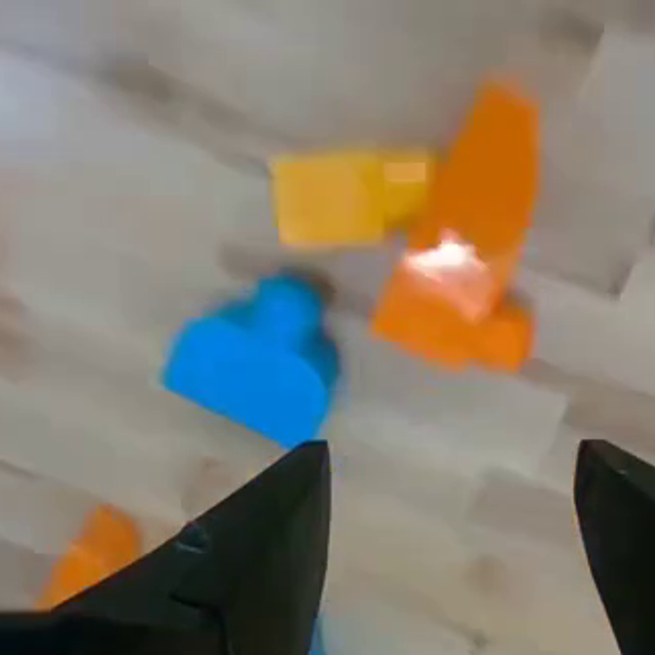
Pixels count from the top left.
The span of the blue block at column 253, row 367 from edge to edge is 6 centimeters.
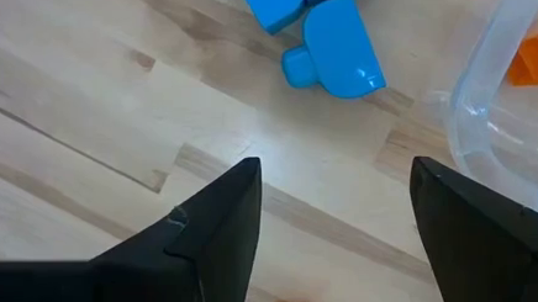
The span of the small blue plastic block at column 336, row 62 from edge to edge is 6 centimeters.
